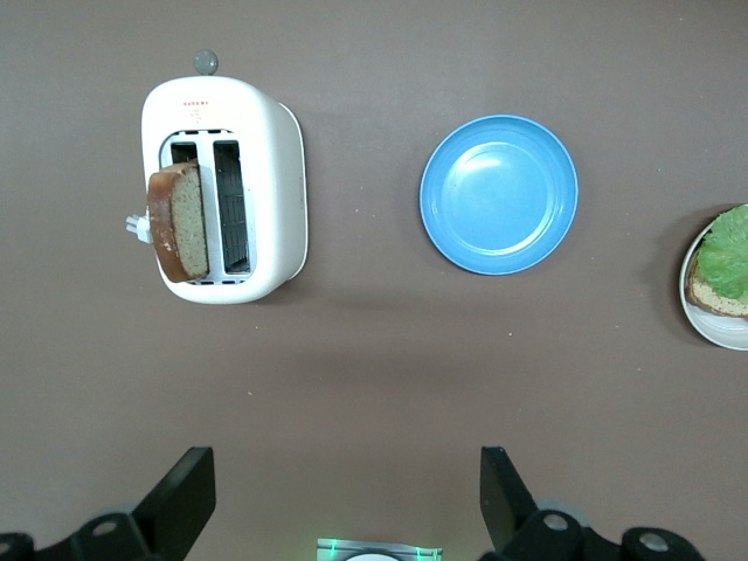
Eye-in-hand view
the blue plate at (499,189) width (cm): 19.6
